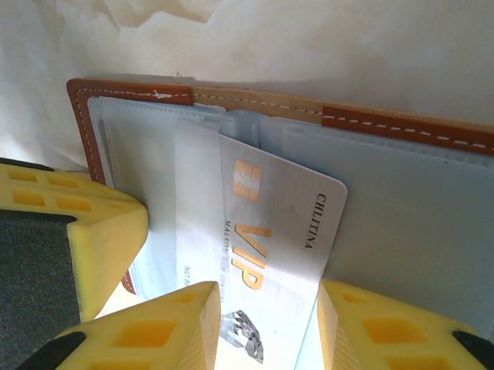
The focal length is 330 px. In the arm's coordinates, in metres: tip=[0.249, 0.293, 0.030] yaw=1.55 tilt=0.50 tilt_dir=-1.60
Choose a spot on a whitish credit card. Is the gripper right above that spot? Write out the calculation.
Whitish credit card: pixel (275, 235)
Where the gripper would land: (283, 276)
Gap right in the image: about -0.003 m
Gap up in the image: about 0.014 m
Image right, in the arm's axes = (cos(yaw), sin(yaw)) = (cos(1.55), sin(1.55)) = (0.021, 1.000)
Image up, in the arm's axes = (-sin(yaw), cos(yaw)) = (-1.000, 0.021)
Move = gap right * image right + gap up * image up = -0.003 * (0.021, 1.000) + 0.014 * (-1.000, 0.021) = (-0.014, -0.003) m
Goal = tip + move = (0.249, 0.293) + (-0.014, -0.003) = (0.235, 0.290) m
Length of the move = sqrt((-0.014)^2 + (-0.003)^2) = 0.014 m
Lined up (within 0.02 m)? 0.014 < 0.02, so yes
